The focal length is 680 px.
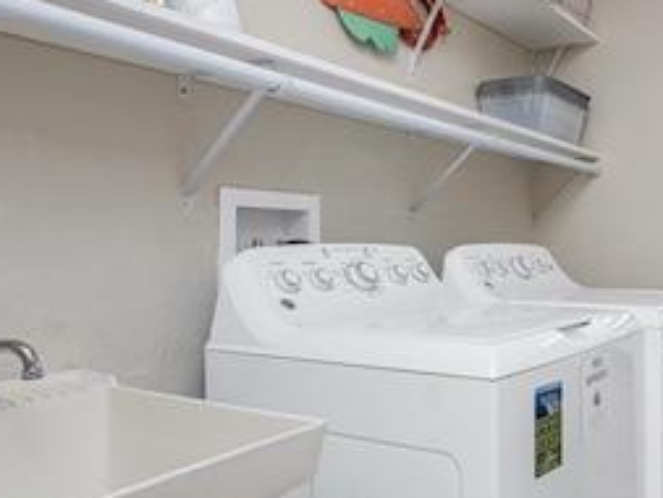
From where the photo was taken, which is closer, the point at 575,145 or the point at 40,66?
the point at 40,66

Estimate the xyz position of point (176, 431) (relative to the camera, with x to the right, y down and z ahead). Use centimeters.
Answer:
(-24, 30, 123)

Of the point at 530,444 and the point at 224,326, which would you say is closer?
the point at 530,444

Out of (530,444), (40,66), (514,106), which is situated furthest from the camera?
(514,106)

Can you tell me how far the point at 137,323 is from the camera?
5.13 ft

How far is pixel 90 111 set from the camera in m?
1.49

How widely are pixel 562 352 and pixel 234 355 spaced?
0.66m

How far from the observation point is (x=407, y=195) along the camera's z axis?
221cm

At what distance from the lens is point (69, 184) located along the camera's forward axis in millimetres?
1461

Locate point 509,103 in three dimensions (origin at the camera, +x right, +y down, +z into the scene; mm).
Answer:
(644, -521, 2349)

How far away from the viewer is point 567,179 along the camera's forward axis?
107 inches

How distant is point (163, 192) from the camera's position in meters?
1.60

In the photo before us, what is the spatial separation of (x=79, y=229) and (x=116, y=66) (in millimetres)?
338

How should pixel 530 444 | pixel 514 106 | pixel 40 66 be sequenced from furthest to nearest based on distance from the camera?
pixel 514 106 → pixel 40 66 → pixel 530 444

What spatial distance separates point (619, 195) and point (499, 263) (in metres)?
0.82

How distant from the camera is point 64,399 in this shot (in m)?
1.30

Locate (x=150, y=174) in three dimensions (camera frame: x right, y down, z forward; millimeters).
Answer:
(-351, -156, 1583)

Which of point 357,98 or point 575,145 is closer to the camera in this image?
point 357,98

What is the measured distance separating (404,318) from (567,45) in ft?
5.79

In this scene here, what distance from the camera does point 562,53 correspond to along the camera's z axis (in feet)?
8.99

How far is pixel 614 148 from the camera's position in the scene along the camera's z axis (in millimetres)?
2572

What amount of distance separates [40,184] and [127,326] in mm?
320

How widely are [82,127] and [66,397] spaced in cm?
52
